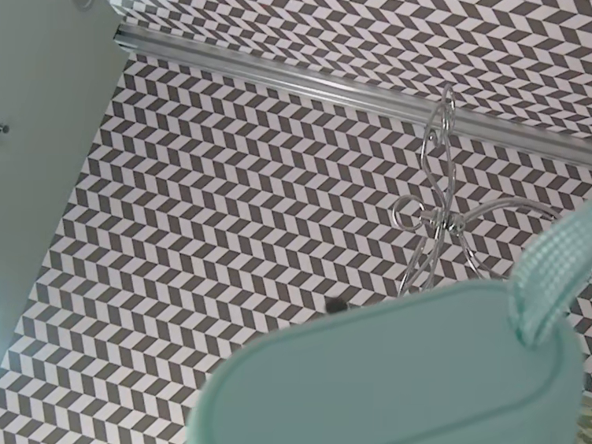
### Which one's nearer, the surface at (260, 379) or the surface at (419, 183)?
the surface at (260, 379)

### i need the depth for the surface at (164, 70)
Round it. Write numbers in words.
ninety centimetres

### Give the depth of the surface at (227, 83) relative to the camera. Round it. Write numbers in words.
eighty-seven centimetres

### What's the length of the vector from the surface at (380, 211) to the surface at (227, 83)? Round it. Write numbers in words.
thirty-two centimetres

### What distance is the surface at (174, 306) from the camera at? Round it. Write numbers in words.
eighty-two centimetres

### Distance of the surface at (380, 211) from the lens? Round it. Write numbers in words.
seventy-nine centimetres

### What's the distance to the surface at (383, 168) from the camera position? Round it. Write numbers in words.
eighty centimetres

